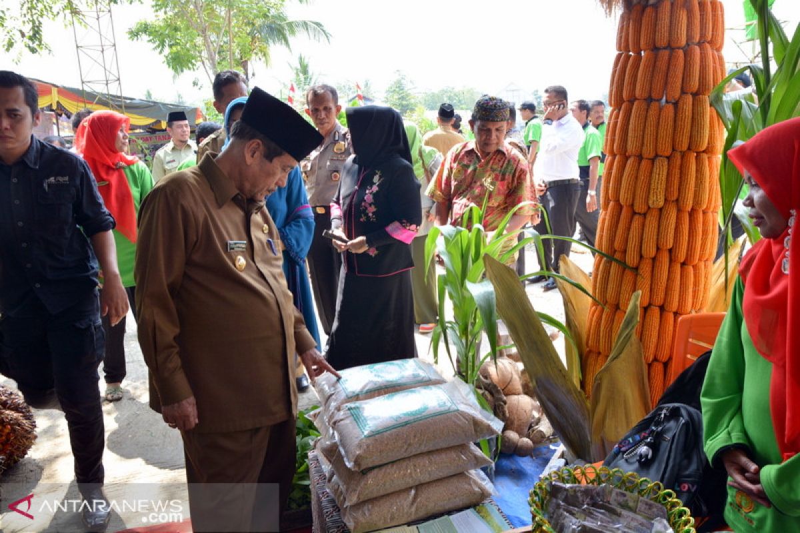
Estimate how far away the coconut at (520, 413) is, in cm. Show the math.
Opposite edges: (523, 394), (523, 436)
Real size ≈ 21.8 cm
Size in the image = 436 − 394 = 42 px
Focal length ≈ 550 px
Depth = focal length × real size ÷ size in the image = 550 × 21.8 ÷ 42 = 285.5 cm
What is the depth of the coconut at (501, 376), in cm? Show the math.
Opposite edges: (485, 361), (523, 393)
Real size ≈ 26.4 cm
Size in the image = √((523 − 485)² + (393 − 361)²) = 50 px
Depth = focal length × real size ÷ size in the image = 550 × 26.4 ÷ 50 = 290.4 cm
